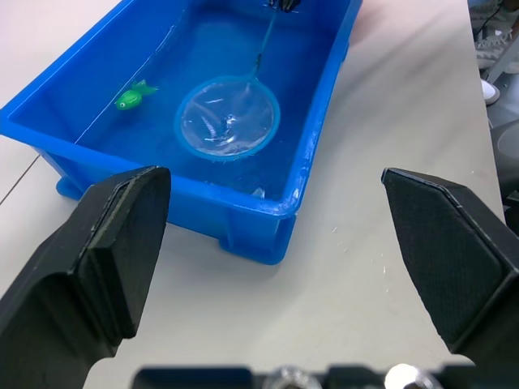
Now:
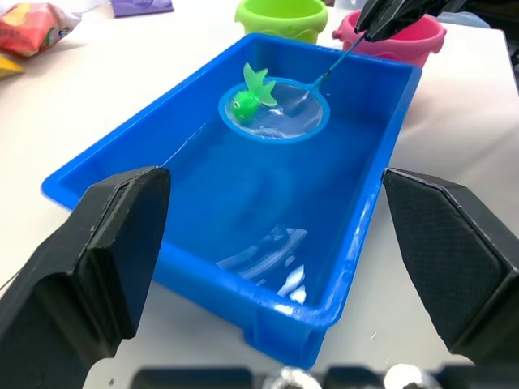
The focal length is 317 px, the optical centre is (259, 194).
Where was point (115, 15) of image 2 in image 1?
out of view
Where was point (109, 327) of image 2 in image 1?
on the gripper
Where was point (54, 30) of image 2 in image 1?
out of view
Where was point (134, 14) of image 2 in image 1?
out of view
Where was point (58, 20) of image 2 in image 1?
out of view
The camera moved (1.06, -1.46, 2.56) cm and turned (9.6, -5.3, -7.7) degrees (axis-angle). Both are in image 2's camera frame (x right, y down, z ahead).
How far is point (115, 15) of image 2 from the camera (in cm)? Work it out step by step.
Match in image 1: out of view, so can't triangulate
Depth ≈ 59.8 cm
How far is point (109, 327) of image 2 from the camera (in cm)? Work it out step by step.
Match in image 1: it moves with the camera, so can't triangulate
Depth ≈ 6.3 cm
